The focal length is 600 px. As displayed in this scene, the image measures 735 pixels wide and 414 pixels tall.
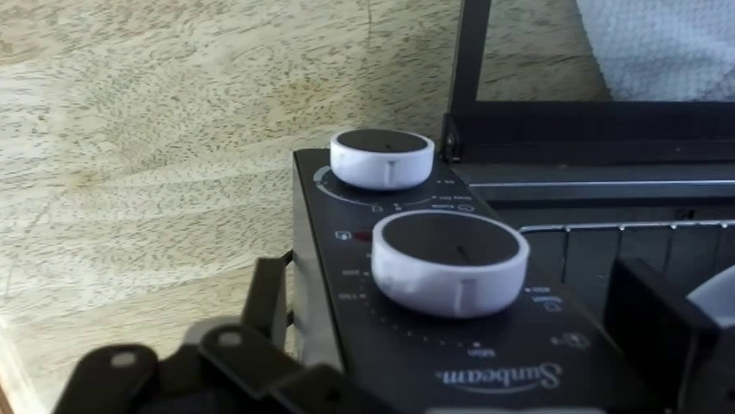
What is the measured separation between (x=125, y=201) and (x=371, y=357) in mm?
200

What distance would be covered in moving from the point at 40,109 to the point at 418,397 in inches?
9.33

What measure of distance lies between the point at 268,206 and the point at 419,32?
0.385 feet

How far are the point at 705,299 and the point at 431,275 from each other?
16.3cm

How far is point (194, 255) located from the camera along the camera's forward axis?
30.9 cm

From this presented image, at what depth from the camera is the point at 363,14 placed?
293mm

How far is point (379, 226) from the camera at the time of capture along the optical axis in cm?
16.9

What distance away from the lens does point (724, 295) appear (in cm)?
25.5

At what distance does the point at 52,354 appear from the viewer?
1.010ft

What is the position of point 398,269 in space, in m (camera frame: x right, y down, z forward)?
(0.008, 0.016, 0.152)

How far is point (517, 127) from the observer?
0.290 metres

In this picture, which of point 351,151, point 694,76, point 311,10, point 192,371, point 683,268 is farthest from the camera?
point 694,76

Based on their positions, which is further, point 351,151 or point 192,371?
point 351,151

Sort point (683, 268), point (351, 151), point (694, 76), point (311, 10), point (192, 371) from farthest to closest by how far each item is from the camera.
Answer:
1. point (694, 76)
2. point (311, 10)
3. point (683, 268)
4. point (351, 151)
5. point (192, 371)

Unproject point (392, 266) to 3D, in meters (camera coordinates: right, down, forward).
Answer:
(0.006, 0.015, 0.153)

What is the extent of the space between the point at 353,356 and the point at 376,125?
18.6 centimetres

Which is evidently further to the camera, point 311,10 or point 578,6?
point 578,6

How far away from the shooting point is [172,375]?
4.35 inches

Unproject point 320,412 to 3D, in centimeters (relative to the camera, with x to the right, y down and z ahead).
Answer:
(-0.7, 3.0, 8.8)

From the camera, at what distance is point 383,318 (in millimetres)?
155

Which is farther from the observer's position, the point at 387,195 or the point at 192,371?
the point at 387,195

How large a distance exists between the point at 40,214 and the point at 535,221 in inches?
9.41

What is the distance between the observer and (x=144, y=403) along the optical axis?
0.099m
